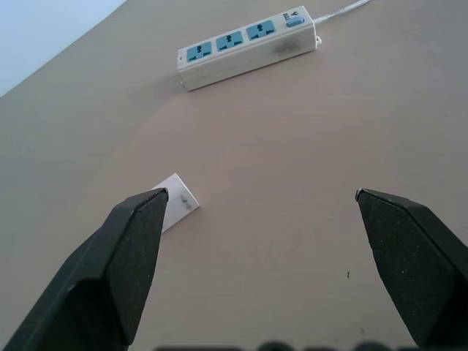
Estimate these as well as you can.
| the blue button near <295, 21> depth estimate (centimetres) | 34.3 |
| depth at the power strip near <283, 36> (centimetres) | 34.6 |
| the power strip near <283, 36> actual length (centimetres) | 17.5 |
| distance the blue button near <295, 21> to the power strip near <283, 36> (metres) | 0.022 |
